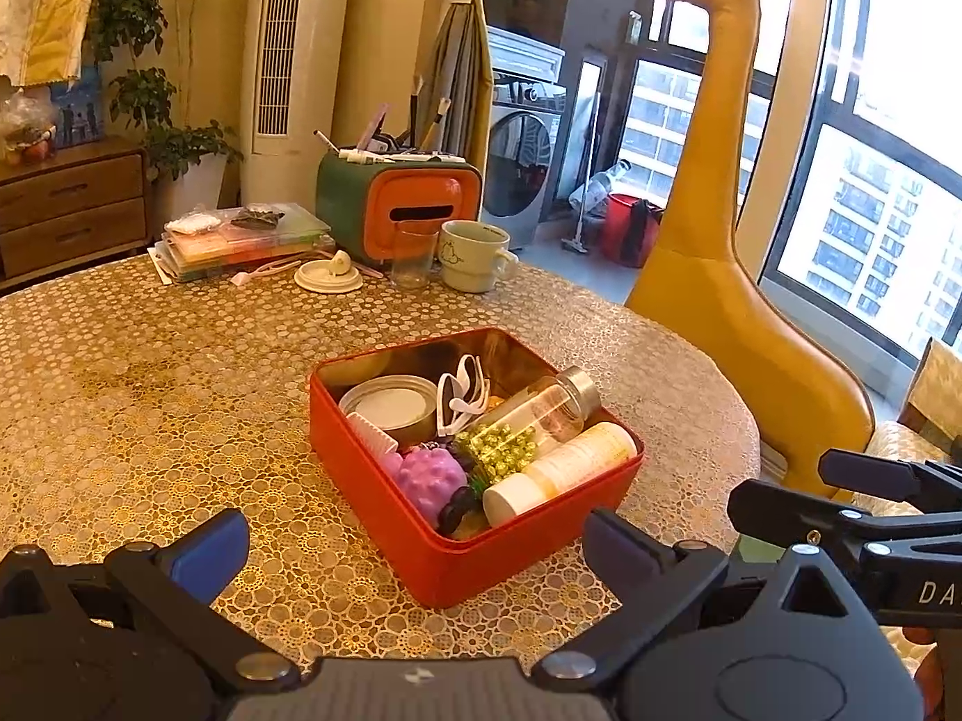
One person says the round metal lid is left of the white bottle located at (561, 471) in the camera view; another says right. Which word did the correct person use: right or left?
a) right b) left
b
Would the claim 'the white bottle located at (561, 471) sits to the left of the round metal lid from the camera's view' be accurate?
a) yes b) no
b
